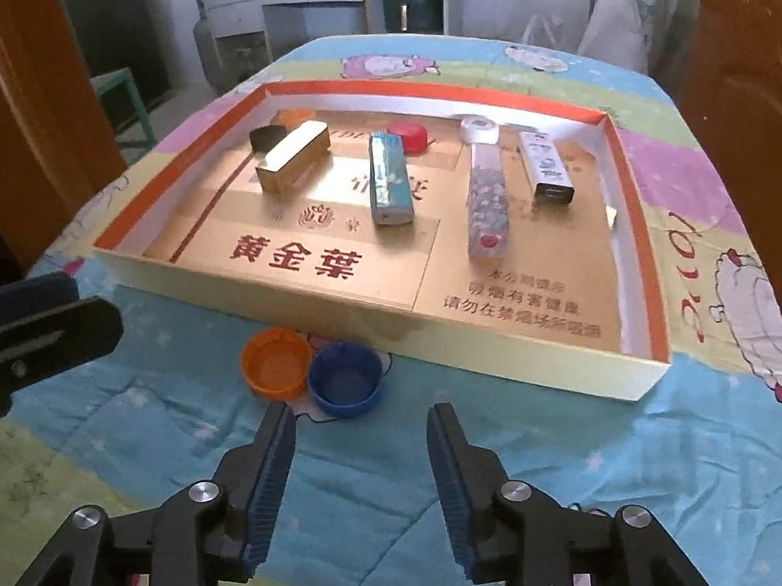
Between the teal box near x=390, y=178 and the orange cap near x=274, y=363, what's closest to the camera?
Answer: The orange cap.
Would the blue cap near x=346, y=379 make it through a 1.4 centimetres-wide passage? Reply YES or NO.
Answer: NO.
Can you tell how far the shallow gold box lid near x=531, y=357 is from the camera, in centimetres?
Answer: Roughly 14.6 centimetres.
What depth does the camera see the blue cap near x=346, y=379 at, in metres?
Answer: Roughly 0.168 metres.
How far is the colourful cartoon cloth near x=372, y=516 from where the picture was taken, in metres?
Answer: Roughly 0.136 metres.
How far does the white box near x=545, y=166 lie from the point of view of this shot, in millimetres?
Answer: Roughly 232 millimetres.
